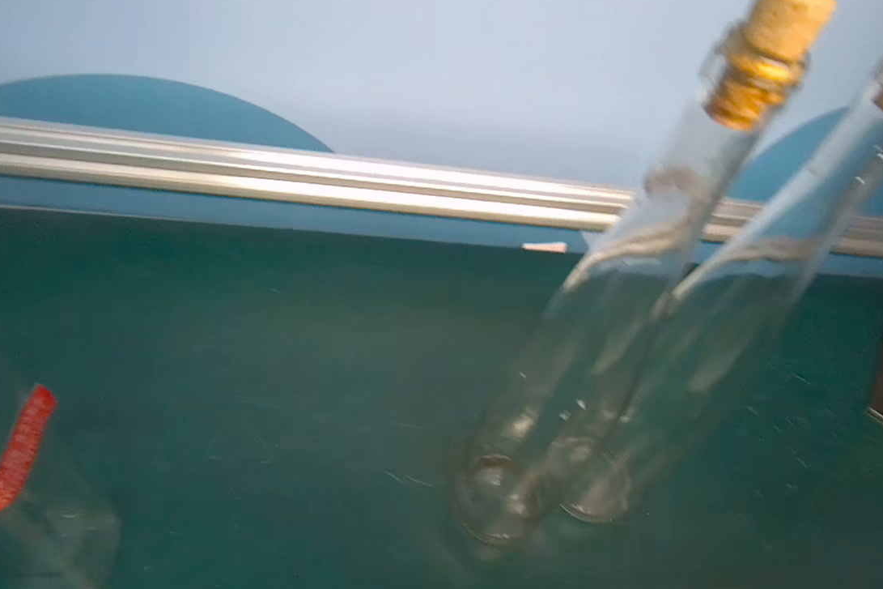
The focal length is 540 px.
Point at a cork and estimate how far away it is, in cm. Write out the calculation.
Position in the image: (769, 44)
Opposite edges: (730, 35), (802, 70)
Size in pixels = √((802 - 730)² + (70 - 35)²) = 80 px
Real size ≈ 2.4 cm
Distance = focal length · real size / size in pixels = 540 · 2.4 / 80 = 16.2 cm
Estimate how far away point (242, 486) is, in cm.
38.6
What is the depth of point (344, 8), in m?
0.419
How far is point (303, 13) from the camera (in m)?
0.418
